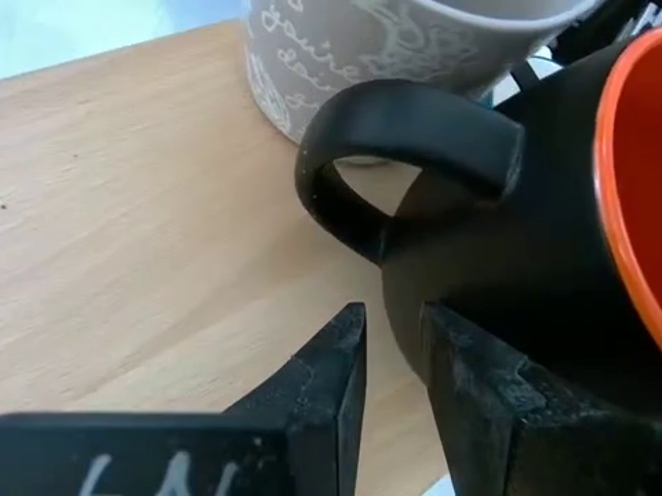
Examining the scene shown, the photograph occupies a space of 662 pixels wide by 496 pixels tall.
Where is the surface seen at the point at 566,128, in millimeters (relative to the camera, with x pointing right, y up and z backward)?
(40, 20, -73)

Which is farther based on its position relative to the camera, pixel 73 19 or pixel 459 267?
pixel 73 19

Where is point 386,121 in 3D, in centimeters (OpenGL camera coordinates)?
(1.1, 2.4, -8.3)

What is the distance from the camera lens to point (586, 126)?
6.9 cm

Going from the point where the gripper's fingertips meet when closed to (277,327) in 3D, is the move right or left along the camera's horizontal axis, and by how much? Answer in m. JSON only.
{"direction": "left", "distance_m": 0.034}

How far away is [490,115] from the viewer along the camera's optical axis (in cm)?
8.2

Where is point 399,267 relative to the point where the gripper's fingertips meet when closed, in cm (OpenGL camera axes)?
(0.2, 1.5, -0.8)

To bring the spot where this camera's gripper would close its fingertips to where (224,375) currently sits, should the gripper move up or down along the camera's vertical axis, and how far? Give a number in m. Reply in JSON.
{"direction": "down", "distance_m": 0.022}

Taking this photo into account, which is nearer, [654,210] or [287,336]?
[654,210]

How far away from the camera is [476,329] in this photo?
8.6cm

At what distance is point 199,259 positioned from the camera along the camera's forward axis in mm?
156

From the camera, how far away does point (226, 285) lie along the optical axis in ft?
0.513

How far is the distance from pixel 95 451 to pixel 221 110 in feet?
0.509

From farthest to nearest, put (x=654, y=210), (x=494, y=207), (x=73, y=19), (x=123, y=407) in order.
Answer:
(x=73, y=19) → (x=123, y=407) → (x=654, y=210) → (x=494, y=207)

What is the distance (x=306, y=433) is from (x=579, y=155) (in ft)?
0.193

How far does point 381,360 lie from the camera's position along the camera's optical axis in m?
0.161

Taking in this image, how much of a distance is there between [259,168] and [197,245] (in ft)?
0.123

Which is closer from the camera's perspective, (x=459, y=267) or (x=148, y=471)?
(x=148, y=471)

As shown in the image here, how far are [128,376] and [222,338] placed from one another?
30 mm

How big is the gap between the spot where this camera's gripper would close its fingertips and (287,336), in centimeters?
5.9

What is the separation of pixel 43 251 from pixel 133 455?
5.26 inches

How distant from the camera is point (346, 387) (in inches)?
2.61

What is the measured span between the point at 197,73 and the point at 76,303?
0.309ft

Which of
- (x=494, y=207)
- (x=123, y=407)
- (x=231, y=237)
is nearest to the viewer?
(x=494, y=207)

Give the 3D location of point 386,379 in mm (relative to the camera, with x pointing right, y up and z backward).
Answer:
(20, -48, -160)

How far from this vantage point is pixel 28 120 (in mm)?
153

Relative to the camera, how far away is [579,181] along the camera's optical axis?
67mm
